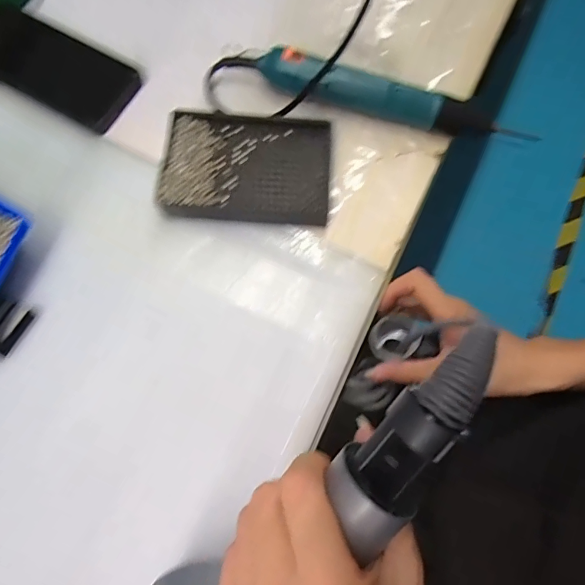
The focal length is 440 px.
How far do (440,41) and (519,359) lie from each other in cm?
31.9

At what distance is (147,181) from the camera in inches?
14.73

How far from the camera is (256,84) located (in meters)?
0.390

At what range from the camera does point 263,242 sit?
0.362m

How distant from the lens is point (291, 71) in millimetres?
369

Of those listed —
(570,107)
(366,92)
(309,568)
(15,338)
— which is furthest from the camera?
(570,107)

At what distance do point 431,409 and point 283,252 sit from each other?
221 mm

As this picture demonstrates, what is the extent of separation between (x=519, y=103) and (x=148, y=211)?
0.737 meters

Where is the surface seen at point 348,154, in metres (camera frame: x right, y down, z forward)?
(0.049, -0.121, 0.383)

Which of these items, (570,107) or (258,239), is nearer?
(258,239)

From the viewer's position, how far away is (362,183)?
38.0 cm

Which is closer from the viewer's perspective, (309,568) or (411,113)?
(309,568)

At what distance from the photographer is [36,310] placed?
1.124 feet

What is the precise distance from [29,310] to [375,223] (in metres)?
0.287

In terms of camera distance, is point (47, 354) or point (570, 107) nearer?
point (47, 354)

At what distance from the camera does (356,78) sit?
37.1cm

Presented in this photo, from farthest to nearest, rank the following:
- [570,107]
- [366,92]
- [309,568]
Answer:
[570,107]
[366,92]
[309,568]

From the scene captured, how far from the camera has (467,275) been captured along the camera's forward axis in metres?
1.112

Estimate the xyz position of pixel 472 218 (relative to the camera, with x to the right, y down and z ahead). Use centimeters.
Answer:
(41.6, -17.1, 100.9)

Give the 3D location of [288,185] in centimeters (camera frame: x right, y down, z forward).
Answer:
(-0.3, -8.9, 36.1)

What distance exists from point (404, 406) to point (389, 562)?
0.070 metres

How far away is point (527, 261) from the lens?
1.157 metres

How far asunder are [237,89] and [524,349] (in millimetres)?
332
